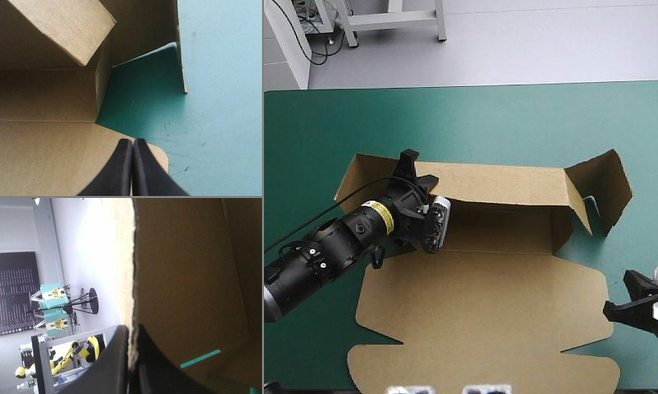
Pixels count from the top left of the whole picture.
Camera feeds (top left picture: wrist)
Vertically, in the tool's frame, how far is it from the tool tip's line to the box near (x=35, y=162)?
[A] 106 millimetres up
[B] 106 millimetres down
B
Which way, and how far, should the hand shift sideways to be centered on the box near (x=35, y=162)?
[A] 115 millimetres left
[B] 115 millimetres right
A
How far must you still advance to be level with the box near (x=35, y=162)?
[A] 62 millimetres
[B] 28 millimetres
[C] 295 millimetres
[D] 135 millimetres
D
